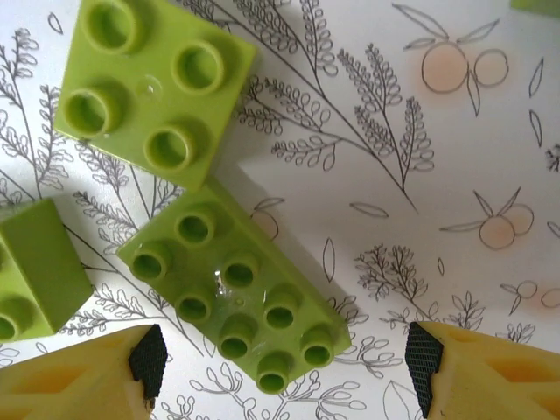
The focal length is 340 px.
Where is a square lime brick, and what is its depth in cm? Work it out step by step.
Location: (45, 286)
Edge pixels: (46, 199), (46, 335)
Apparent span = 335 - 199 = 136 px
Real span: about 3.5 cm
Depth = focal length * real span / apparent span = 340 * 3.5 / 136 = 8.8 cm
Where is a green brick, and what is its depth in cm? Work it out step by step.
Location: (205, 257)
Edge pixels: (199, 329), (282, 254)
Apparent span = sqrt((282 - 199)^2 + (329 - 254)^2) = 112 px
Real span: about 3.1 cm
Depth = focal length * real span / apparent span = 340 * 3.1 / 112 = 9.4 cm
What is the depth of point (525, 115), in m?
0.084
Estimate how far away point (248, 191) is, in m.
0.092
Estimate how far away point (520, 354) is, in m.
0.071
